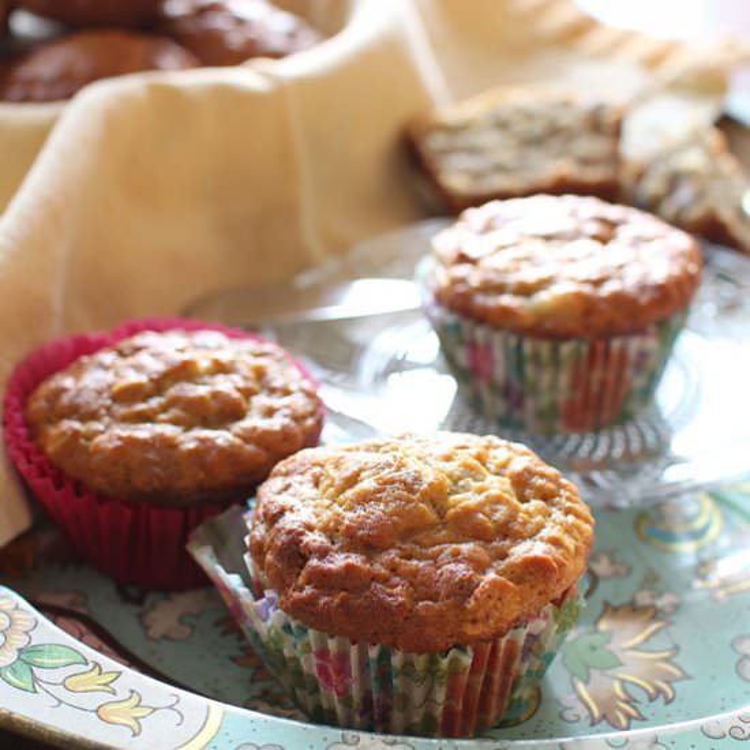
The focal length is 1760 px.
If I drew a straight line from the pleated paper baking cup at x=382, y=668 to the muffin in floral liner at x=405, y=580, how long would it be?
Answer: 0.8 inches
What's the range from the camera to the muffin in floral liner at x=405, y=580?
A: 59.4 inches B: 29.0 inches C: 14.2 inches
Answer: C: 14.2 inches
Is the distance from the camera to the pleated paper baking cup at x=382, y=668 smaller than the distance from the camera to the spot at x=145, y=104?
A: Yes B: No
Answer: A: Yes
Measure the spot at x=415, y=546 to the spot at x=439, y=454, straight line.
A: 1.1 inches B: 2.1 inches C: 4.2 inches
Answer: A: 1.1 inches
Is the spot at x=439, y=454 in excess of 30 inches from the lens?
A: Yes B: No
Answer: B: No
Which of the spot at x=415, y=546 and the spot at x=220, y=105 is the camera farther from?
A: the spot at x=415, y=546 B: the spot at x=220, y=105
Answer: B: the spot at x=220, y=105
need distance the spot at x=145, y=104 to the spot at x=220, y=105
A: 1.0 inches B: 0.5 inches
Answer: A: 1.0 inches
